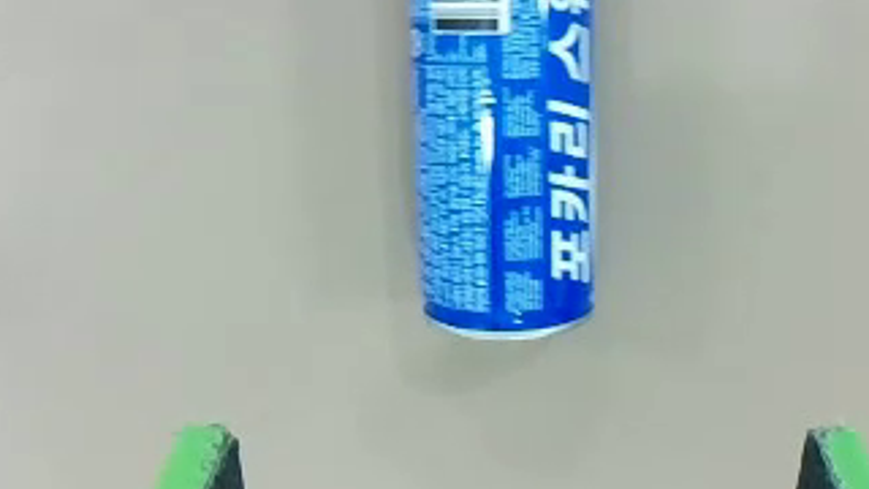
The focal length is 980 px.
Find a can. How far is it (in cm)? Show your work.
Pixel: (506, 99)
Edges: (414, 97), (593, 97)
Apparent span = 593 - 414 = 179 px
Actual span ≈ 4.9 cm
Depth = focal length × actual span / apparent span = 980 × 4.9 / 179 = 26.8 cm
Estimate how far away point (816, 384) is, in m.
0.351
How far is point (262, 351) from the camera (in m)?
0.313
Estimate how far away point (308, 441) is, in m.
0.322
